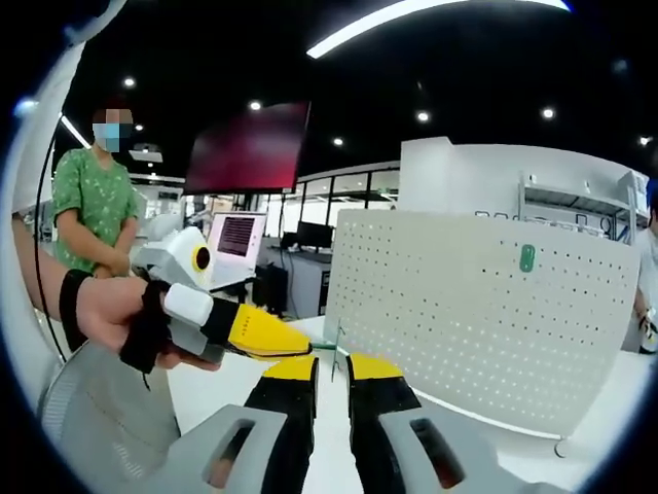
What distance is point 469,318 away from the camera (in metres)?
0.313

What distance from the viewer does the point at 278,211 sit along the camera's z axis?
19.892 ft

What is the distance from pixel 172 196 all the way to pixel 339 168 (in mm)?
4535

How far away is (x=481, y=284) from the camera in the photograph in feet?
0.989

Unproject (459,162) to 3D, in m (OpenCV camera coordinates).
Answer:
(1.679, -1.229, 2.336)

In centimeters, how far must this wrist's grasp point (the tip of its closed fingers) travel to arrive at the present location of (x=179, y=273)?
15.1

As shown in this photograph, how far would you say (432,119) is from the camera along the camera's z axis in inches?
92.39

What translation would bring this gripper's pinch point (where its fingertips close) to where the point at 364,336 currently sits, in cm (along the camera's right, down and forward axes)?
(6.5, 13.7, 35.9)

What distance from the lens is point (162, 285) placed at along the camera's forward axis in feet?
0.400

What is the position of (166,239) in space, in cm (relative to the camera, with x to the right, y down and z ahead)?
(-15.2, -1.4, 15.7)

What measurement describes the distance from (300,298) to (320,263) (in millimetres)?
518

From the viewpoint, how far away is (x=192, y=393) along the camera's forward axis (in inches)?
10.74

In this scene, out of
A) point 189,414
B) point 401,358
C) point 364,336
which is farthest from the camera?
point 364,336

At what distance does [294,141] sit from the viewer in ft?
2.066

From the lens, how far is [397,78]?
1820 millimetres

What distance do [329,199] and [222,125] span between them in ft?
13.898

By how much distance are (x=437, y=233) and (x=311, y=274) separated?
210.3 centimetres

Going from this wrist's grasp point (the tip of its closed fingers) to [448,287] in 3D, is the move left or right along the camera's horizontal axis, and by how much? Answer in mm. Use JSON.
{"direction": "right", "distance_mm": 197}

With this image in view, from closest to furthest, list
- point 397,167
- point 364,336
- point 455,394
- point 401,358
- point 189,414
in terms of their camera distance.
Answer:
point 189,414 < point 455,394 < point 401,358 < point 364,336 < point 397,167

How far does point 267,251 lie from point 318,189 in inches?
106.66

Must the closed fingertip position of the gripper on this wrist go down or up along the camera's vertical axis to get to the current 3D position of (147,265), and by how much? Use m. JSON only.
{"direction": "up", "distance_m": 0.047}

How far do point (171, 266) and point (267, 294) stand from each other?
2638mm

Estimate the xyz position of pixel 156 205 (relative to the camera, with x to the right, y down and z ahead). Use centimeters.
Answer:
(-472.7, -133.8, 434.1)

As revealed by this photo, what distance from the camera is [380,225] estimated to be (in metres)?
0.463

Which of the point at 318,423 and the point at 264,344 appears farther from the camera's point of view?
the point at 318,423

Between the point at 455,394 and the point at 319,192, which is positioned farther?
the point at 319,192

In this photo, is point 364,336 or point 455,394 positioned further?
point 364,336
